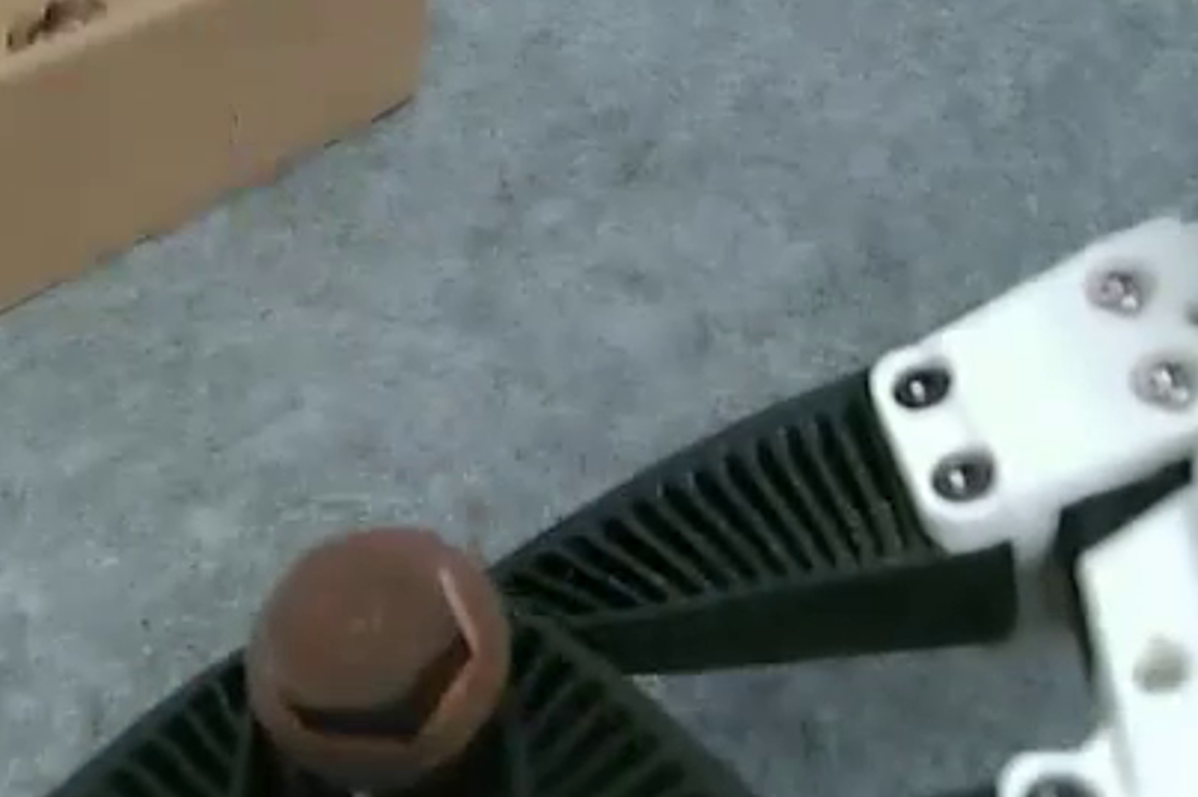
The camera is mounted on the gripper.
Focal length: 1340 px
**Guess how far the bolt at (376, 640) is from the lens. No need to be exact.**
5 inches.

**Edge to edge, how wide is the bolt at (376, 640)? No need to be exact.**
1 inch.

